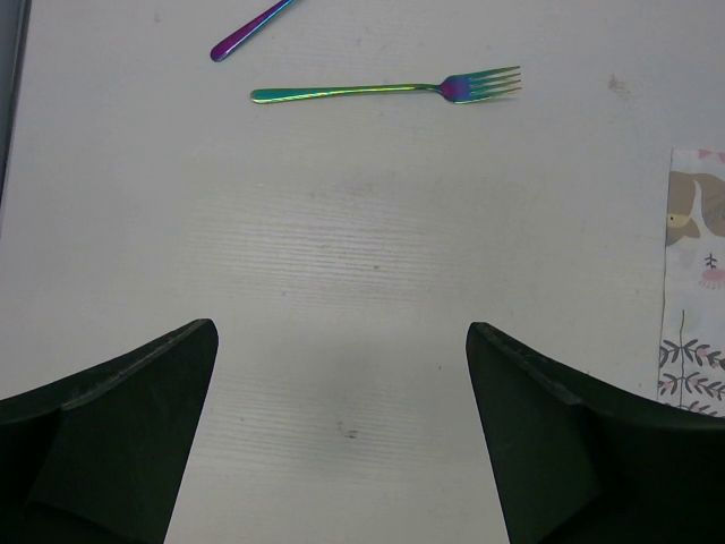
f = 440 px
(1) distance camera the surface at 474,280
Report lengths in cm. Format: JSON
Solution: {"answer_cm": 34.9}
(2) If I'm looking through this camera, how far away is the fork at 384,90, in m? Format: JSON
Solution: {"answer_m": 0.354}
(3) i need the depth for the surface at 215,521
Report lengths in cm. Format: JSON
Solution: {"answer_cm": 33.4}
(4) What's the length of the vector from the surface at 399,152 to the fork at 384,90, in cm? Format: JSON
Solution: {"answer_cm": 5.2}
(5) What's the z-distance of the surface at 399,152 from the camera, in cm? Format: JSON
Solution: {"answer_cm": 35.3}
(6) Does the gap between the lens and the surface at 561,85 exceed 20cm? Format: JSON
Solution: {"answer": true}
